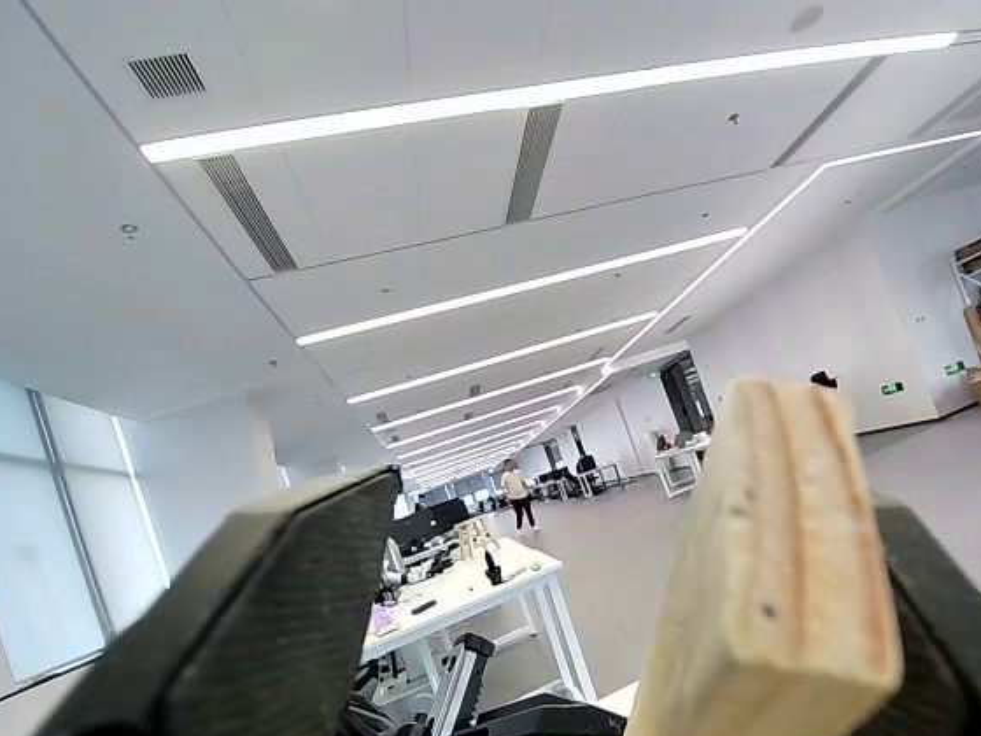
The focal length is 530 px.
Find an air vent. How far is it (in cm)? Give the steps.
Pixel: (165, 74)
Opposite edges: (139, 80), (196, 72)
Apparent span = sqrt((196 - 139)**2 + (80 - 72)**2) = 58 px
Real span ~ 18.1 cm
Depth = focal length * real span / apparent span = 530 * 18.1 / 58 = 165.4 cm
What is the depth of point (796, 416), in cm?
7.7
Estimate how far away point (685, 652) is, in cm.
7.1
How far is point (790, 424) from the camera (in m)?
0.076
